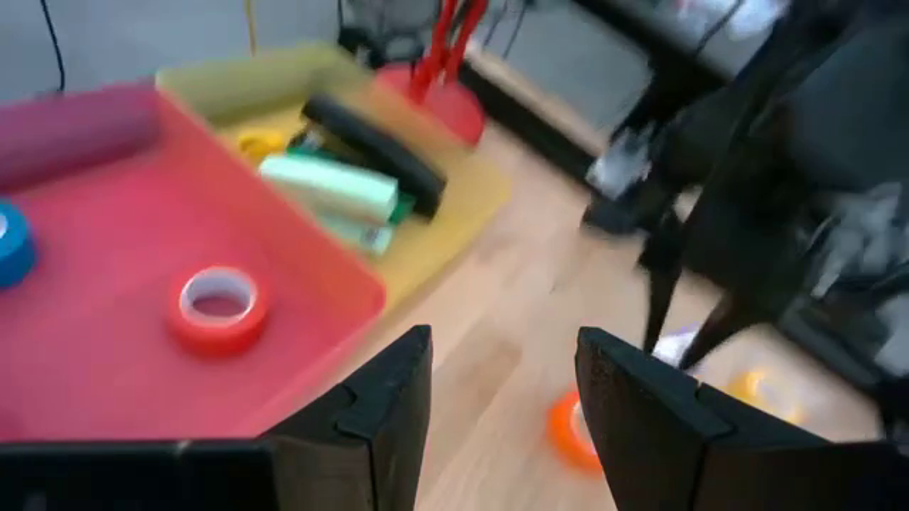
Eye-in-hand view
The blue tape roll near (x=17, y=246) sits 31.8 centimetres from the gripper's fingertips.
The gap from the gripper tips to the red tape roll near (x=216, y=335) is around 23.6 centimetres.
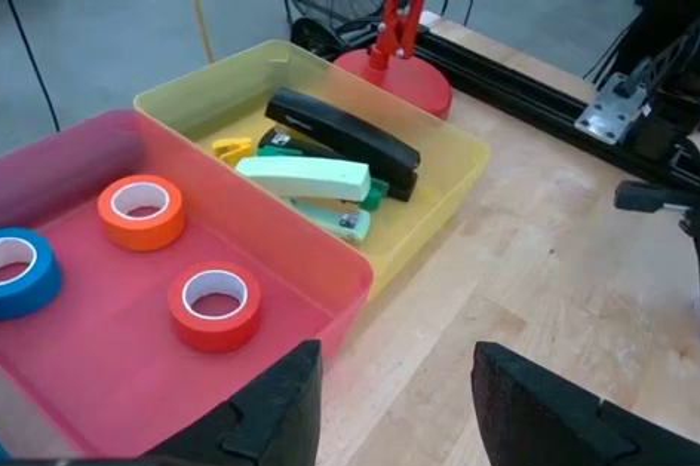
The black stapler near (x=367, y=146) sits 34.2 centimetres from the gripper's fingertips.
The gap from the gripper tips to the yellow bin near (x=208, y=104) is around 41.8 centimetres.
